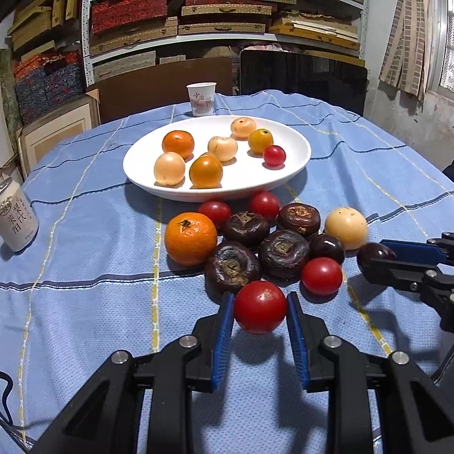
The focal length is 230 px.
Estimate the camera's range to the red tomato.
4.3 in, roughly.
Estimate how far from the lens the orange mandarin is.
Around 6.5 in.
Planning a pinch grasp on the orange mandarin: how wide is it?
Looks like 1.7 in.
